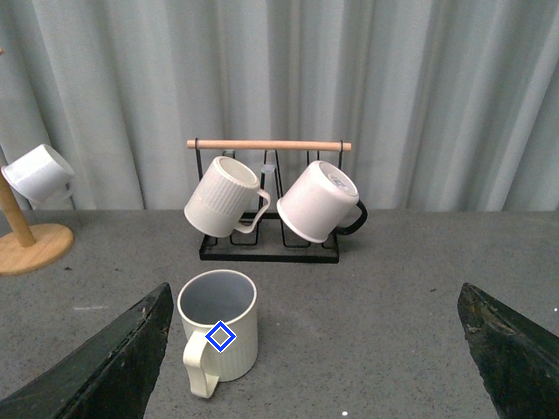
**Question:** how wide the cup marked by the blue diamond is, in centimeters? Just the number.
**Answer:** 7.6

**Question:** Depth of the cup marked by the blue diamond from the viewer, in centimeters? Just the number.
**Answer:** 33.5

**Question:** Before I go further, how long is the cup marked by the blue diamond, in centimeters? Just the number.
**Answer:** 11.9

